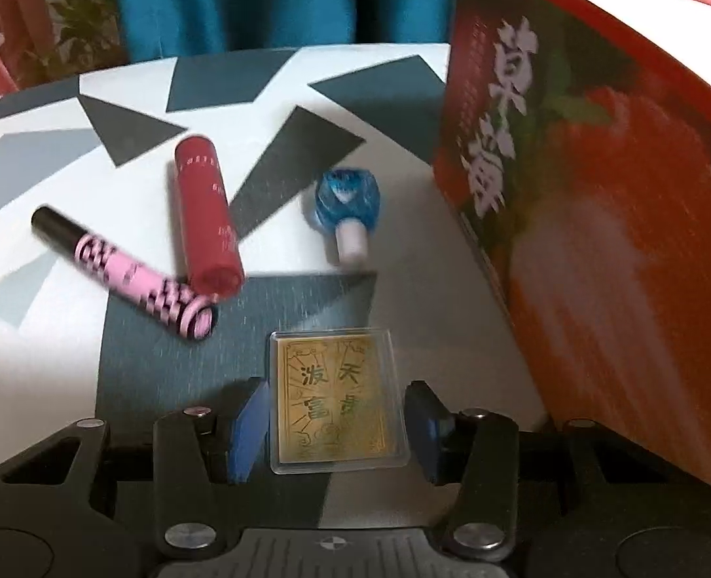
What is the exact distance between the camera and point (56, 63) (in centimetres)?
77.1

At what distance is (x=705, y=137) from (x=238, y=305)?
0.179m

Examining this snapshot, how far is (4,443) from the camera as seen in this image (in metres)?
0.151

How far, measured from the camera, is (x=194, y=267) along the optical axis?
19.3cm

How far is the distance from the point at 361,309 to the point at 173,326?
3.07 inches

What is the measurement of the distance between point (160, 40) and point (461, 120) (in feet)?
1.040

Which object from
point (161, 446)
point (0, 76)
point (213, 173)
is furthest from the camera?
point (0, 76)

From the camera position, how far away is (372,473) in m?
0.160

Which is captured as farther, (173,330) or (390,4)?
(390,4)

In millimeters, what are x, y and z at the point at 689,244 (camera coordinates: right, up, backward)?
(77, 9, -93)

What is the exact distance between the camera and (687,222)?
0.093 m

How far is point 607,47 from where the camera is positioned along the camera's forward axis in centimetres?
10.6

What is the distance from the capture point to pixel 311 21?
395 mm

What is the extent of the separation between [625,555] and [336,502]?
115mm

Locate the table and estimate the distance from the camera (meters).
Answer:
(17,358), 0.178 meters

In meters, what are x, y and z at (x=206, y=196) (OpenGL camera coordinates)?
(-0.069, 0.043, -0.217)

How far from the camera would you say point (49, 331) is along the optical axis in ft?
0.617

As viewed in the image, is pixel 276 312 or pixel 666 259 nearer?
pixel 666 259
